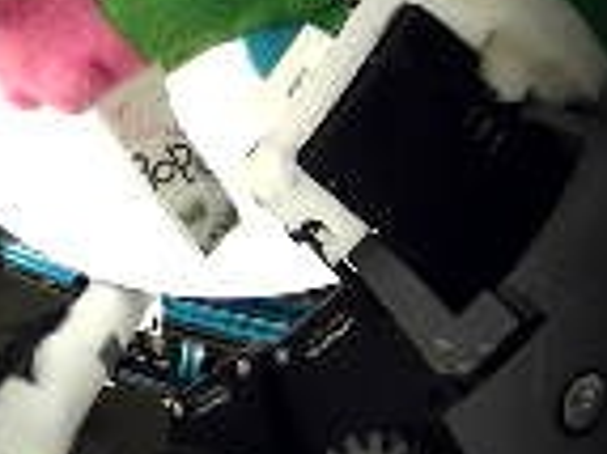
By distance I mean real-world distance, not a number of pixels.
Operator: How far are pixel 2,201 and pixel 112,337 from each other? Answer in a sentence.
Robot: distance from pixel 2,201 to pixel 112,337 is roughly 27.4 cm
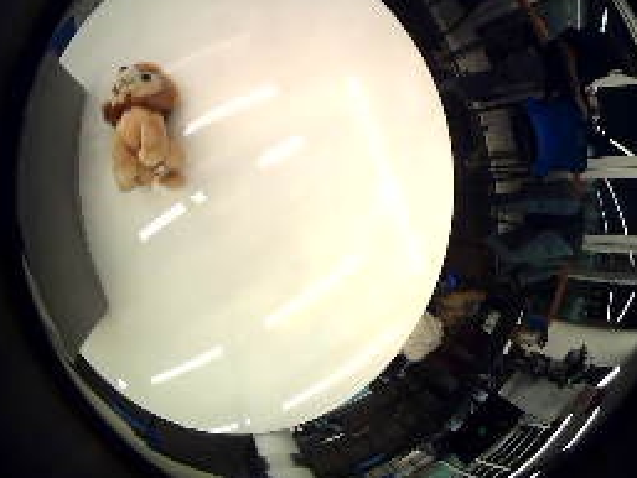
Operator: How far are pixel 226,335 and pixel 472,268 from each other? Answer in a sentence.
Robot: distance from pixel 226,335 to pixel 472,268 is roughly 226.9 cm
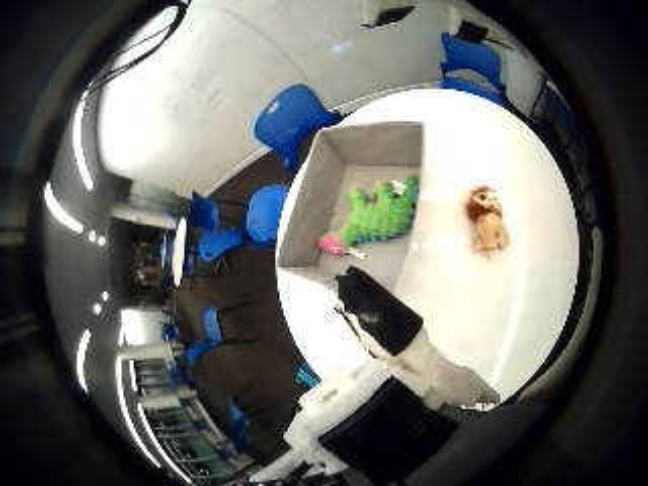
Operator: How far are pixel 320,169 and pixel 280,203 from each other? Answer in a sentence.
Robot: distance from pixel 320,169 to pixel 280,203 is roughly 79.3 cm
